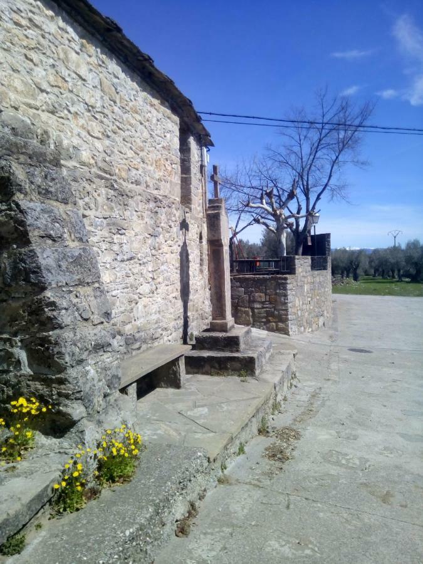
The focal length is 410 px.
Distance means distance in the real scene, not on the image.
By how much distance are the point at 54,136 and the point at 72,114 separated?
392 mm

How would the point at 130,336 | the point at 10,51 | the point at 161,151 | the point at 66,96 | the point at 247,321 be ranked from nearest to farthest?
the point at 10,51
the point at 66,96
the point at 130,336
the point at 161,151
the point at 247,321

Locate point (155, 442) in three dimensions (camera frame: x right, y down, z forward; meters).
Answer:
(-0.45, 1.29, 3.31)

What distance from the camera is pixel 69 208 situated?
2.89 meters

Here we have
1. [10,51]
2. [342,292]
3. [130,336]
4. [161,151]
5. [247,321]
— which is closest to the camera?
[10,51]

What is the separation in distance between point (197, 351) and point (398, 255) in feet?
151

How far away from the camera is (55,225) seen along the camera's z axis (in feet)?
8.77

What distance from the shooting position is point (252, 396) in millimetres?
4672

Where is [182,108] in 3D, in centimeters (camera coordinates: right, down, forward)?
(-45, -271, 643)

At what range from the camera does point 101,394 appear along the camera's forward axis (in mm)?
2736

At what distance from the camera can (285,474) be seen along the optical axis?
346 centimetres

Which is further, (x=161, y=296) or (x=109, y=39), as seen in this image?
(x=161, y=296)

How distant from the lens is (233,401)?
4496 millimetres

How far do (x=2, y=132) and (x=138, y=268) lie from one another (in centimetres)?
274

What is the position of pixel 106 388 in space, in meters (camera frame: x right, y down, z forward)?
(-0.71, 0.72, 2.80)

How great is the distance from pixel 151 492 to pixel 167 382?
2.73m

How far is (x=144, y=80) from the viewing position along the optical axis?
5.43 metres

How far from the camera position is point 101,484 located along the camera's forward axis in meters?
2.38

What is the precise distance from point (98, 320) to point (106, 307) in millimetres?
139

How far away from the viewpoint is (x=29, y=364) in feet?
8.39

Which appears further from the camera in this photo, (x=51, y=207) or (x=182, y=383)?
(x=182, y=383)

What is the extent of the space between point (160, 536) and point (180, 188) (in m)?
5.44
